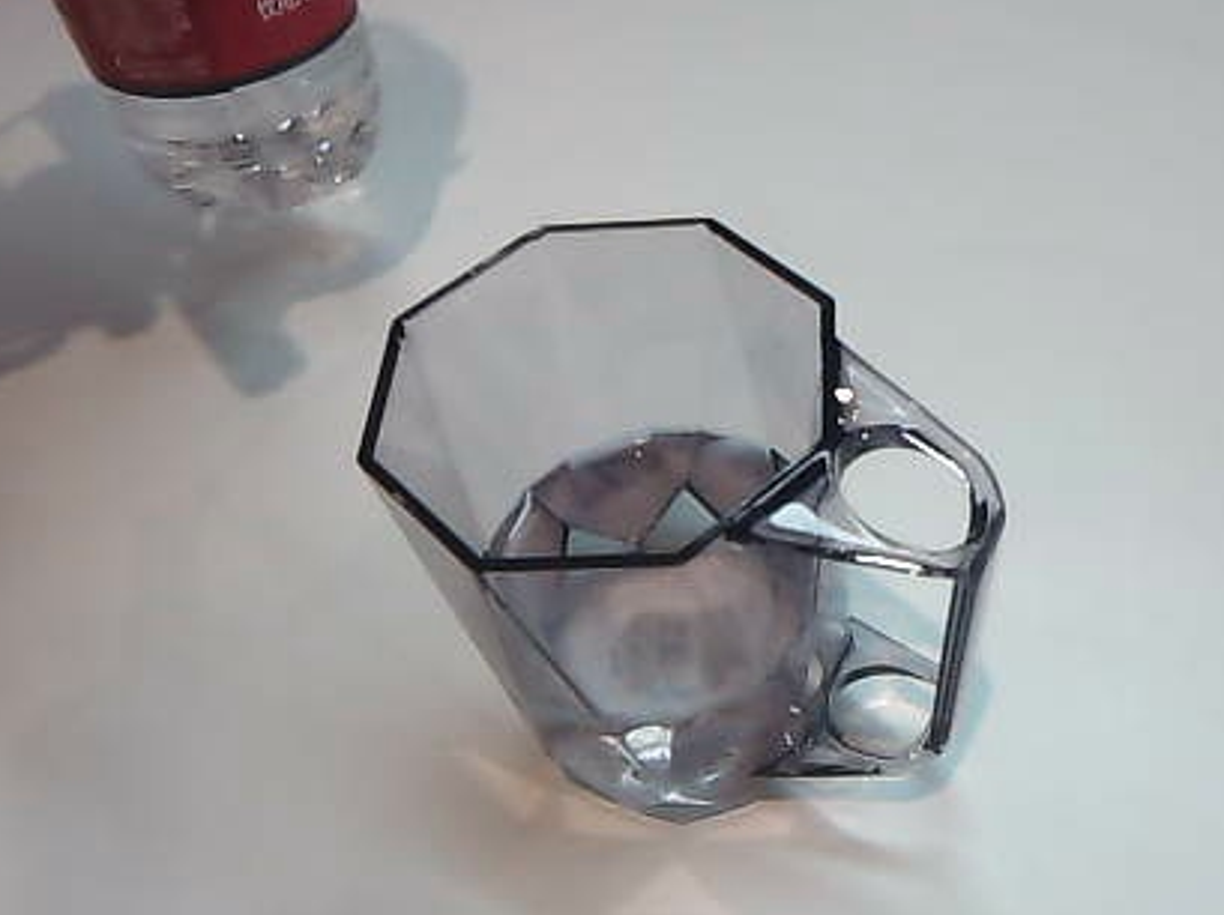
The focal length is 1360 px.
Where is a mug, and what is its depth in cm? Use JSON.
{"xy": [623, 426], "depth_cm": 27.5}
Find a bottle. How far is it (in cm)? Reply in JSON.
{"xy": [210, 13], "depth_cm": 30.7}
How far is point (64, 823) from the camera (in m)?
0.297
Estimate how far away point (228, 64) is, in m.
0.318
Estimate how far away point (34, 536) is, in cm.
34.4
